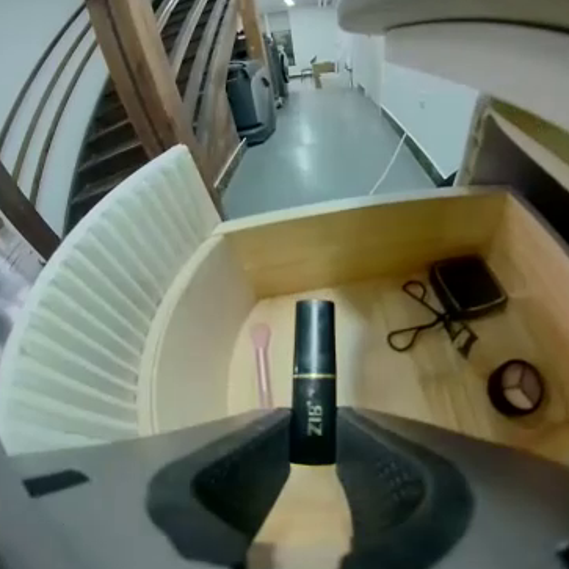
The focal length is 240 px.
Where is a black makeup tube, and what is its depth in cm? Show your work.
Position in the image: (312, 398)
Opposite edges: (293, 382), (336, 382)
Span in the image = 336 - 293 = 43 px
Actual span ≈ 2.0 cm
Depth = focal length × actual span / span in the image = 240 × 2.0 / 43 = 11.2 cm
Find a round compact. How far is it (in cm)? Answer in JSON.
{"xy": [514, 386], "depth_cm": 16.5}
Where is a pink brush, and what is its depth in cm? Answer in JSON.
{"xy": [260, 331], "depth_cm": 24.3}
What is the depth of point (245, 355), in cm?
23.2
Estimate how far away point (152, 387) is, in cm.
12.0
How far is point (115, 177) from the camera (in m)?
1.279
